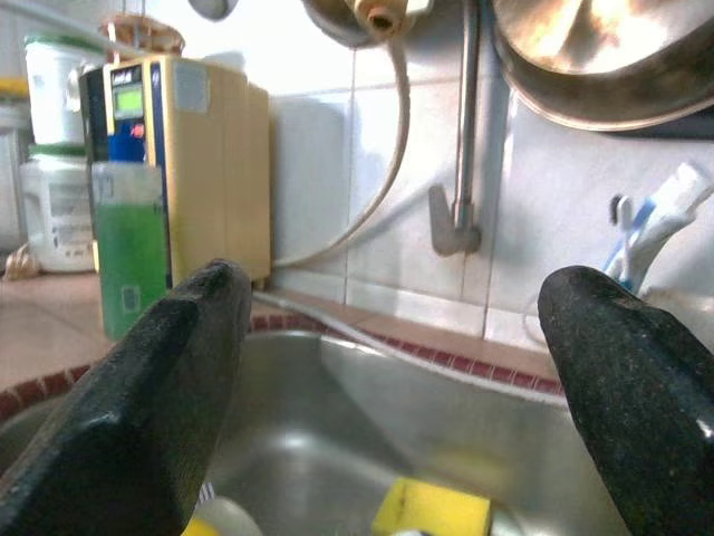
Query: Is the point at (435, 127) farther from the camera than the point at (693, 154), or is it the other way around?
Result: point at (435, 127)
Query: how far is the point at (693, 154) from the point at (243, 182) in real life
Give it in centimeters.
Result: 45.8
Query: Work out how far the point at (281, 355) is from the camera's viewpoint. Give it in centimeters.
Result: 50.3
Query: What distance is there between the point at (49, 366) and the point at (173, 56)? Give it in centimeters.
Result: 32.1
Query: The point at (281, 355) to the point at (435, 127), how far? Give it in centimeters.
Result: 30.2
Query: How far away does the point at (173, 56) sit from the point where this was shot? Give it in centimeters.
Result: 46.7
Query: Figure out whether the point at (468, 365) or the point at (243, 182) is nearer the camera.
Result: point at (468, 365)
